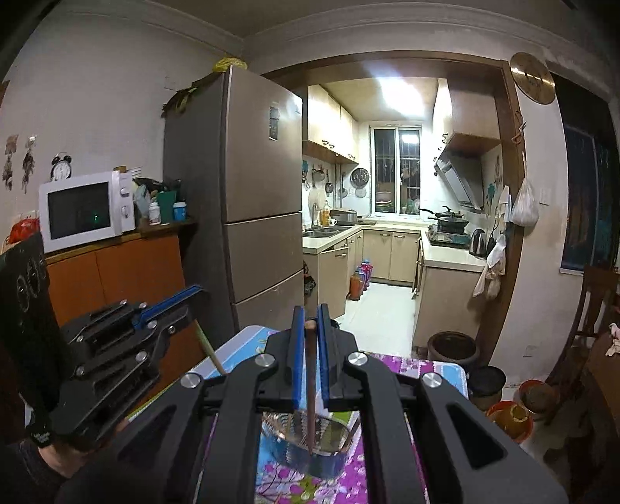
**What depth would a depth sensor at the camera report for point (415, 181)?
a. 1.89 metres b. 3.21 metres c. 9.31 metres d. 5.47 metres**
b

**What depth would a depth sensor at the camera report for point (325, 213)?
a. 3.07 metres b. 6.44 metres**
a

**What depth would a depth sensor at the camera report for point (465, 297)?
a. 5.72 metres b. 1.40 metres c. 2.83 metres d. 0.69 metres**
b

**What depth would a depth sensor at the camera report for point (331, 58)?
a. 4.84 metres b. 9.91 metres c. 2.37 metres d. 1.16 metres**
d

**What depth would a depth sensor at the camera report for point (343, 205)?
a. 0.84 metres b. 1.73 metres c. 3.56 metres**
c

